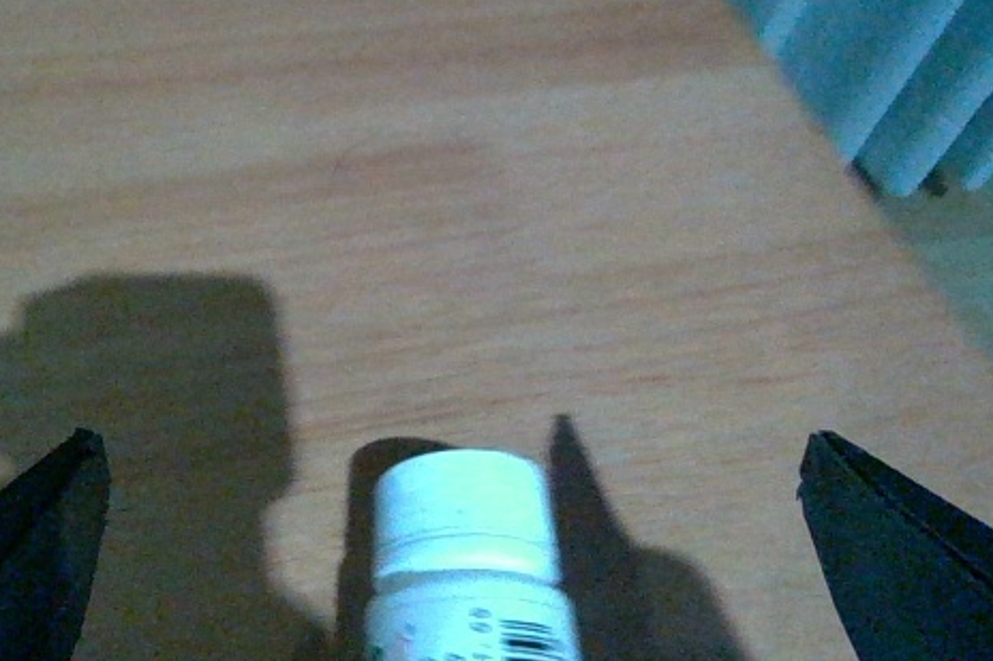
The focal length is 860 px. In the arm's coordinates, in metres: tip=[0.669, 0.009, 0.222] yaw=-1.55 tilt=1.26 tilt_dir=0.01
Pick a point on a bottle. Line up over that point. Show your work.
Bottle: pixel (469, 615)
Where the gripper would land: (433, 534)
Error right in the picture ≈ 0.005 m
Error up in the picture ≈ -0.011 m
Picture right, in the arm's axes = (cos(yaw), sin(yaw)) = (cos(-1.55), sin(-1.55)) = (0.021, -1.000)
Picture up, in the arm's axes = (-sin(yaw), cos(yaw)) = (1.000, 0.021)
Move = error right · picture right + error up · picture up = 0.005 · (0.021, -1.000) + (-0.011) · (1.000, 0.021) = (-0.011, -0.005) m
Goal = tip + move = (0.669, 0.009) + (-0.011, -0.005) = (0.658, 0.004) m
Distance to move = √((-0.011)² + (-0.005)²) = 0.012 m
Lined up to begin with (within 0.02 m)? 0.012 < 0.02, so yes
